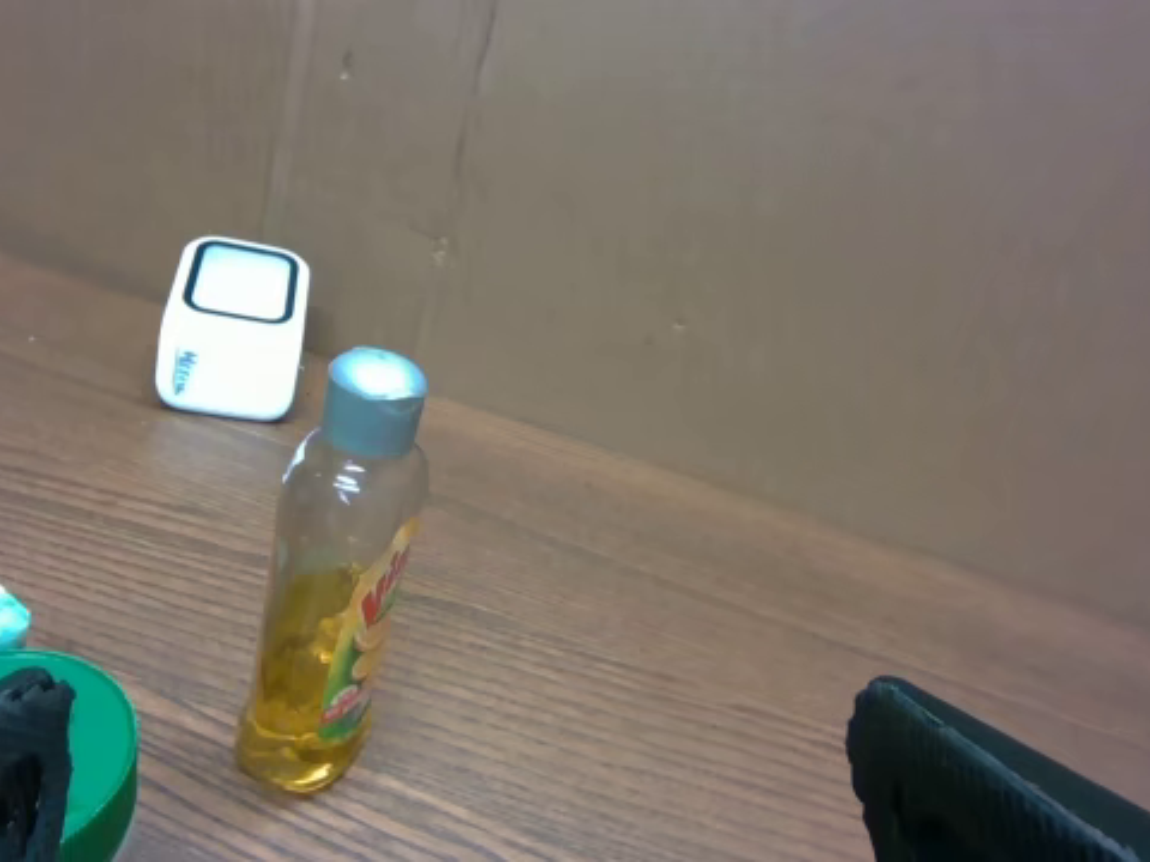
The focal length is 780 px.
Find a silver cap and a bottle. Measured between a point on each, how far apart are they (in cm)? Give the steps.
Silver cap: pixel (377, 384), depth ≈ 23.4 cm
Bottle: pixel (355, 477), depth ≈ 23.9 cm
Gap in the image plane ≈ 2.9 cm
Depth gap = 23.9 - 23.4 = 0.5 cm
Distance = √(gap in the image plane² + depth gap²) = √(2.9² + 0.5²) = 2.9 cm
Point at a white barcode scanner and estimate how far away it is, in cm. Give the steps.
Location: (233, 319)
Edges: (164, 318), (301, 338)
Size in pixels = √((301 - 164)² + (338 - 318)²) = 138 px
Physical size ≈ 8.7 cm
Depth = focal length × physical size / size in pixels = 780 × 8.7 / 138 = 49.2 cm
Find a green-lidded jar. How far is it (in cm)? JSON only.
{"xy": [106, 731], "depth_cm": 19.4}
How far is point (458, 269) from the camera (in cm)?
61.4
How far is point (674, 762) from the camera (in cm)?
34.7
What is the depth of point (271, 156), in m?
0.614
